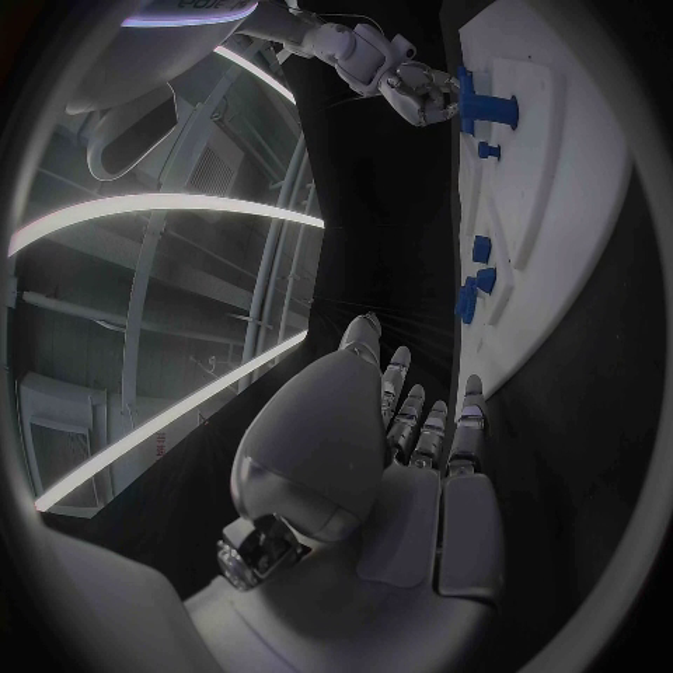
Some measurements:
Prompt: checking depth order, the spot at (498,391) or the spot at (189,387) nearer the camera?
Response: The closer one is the spot at (498,391).

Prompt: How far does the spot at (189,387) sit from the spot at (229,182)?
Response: Estimated: 2.08 meters.

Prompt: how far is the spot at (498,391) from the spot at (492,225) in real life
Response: Somewhere around 0.11 meters.

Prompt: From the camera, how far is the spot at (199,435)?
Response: Depth: 0.76 meters.

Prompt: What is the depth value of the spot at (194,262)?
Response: About 1.66 meters from the camera.

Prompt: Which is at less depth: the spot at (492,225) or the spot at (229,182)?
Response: The spot at (492,225) sits closer.

